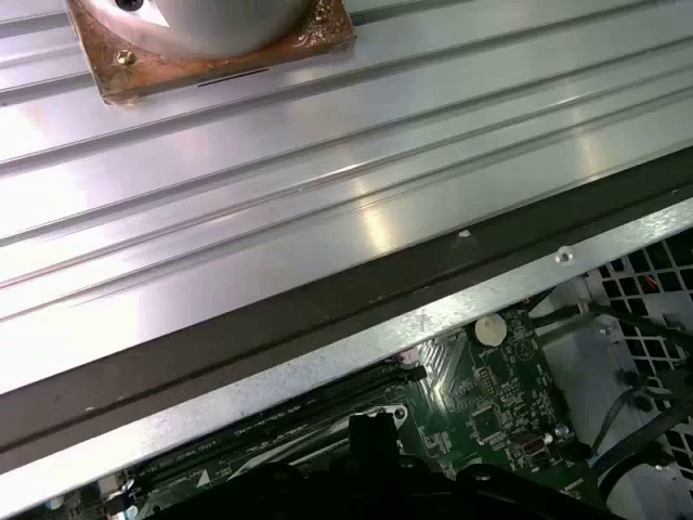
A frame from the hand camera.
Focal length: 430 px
I'd like the distance from the camera to the spot at pixel (434, 402).
(A) 0.239 metres (B) 0.368 metres
A
Could you check which is nearer to the camera, the spot at pixel (671, 307) or the spot at pixel (36, 198)?
(A) the spot at pixel (671, 307) (B) the spot at pixel (36, 198)
B
If I'm looking through this camera, how far away is the spot at pixel (316, 78)?
(A) 0.200 metres (B) 0.408 metres
A
Estimate the camera's range to the spot at pixel (367, 86).
(A) 0.205 metres (B) 0.029 metres (C) 0.107 metres (D) 0.056 metres
A
what is distance of the spot at pixel (160, 99) to the camera
(A) 0.049 metres (B) 0.096 metres (C) 0.188 metres
C
